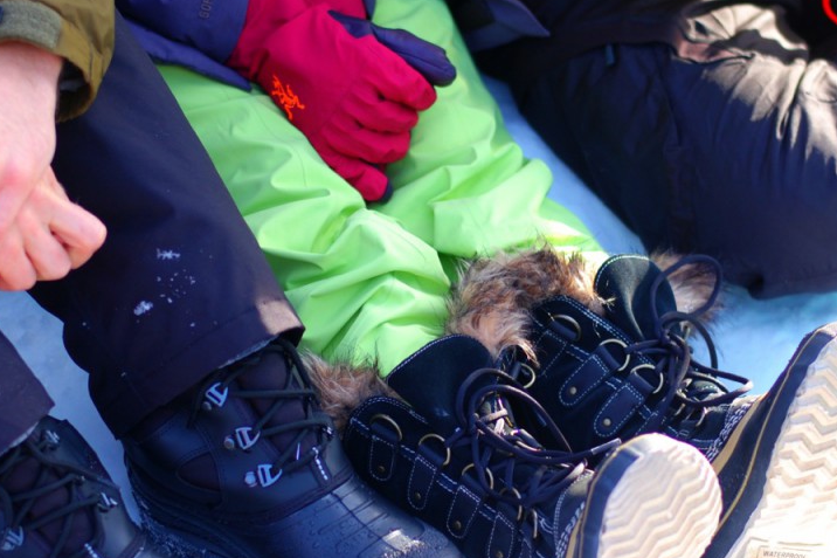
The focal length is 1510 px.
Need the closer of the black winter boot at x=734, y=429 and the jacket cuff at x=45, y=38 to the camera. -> the jacket cuff
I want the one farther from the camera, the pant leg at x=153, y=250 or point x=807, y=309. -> point x=807, y=309
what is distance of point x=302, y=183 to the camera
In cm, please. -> 127.9 centimeters
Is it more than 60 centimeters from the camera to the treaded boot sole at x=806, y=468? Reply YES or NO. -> YES
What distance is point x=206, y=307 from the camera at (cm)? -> 107.7 centimeters
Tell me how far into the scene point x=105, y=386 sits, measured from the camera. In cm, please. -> 111.2 centimeters
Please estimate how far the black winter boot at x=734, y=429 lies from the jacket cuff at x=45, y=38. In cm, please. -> 57.3 centimeters
